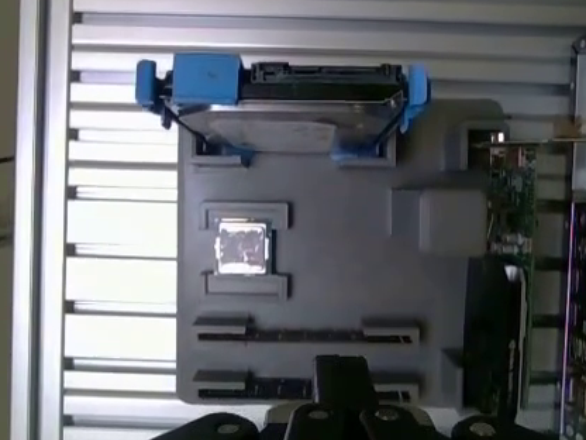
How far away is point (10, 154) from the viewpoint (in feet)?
3.908

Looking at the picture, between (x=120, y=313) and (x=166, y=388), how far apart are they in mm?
60

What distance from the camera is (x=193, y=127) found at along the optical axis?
0.891 feet

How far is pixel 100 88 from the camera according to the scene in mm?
379

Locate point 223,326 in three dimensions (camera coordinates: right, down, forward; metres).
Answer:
(-0.044, 0.067, 0.355)

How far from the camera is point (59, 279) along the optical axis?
0.384 meters

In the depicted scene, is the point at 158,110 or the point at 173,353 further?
the point at 173,353

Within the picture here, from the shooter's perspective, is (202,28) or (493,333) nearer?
(493,333)

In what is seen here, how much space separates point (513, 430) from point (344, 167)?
0.875 ft

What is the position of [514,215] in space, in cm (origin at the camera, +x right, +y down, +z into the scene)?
(12.3, -0.3, 30.7)

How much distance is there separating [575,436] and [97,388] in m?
0.316

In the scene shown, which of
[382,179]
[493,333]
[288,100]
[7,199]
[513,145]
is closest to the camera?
[288,100]

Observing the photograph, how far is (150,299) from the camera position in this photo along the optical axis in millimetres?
383

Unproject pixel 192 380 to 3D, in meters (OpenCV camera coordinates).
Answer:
(-0.064, 0.102, 0.359)

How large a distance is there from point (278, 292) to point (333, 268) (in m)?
0.040

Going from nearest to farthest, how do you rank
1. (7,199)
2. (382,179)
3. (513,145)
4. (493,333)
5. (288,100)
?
(288,100), (513,145), (493,333), (382,179), (7,199)

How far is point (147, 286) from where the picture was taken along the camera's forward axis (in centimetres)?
38.3

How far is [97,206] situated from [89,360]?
106 millimetres

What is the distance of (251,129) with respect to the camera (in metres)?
0.273

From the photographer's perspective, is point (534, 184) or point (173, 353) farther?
point (173, 353)

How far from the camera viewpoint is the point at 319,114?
23.2cm

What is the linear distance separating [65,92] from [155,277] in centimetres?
14.0

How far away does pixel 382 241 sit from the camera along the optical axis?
0.371 meters
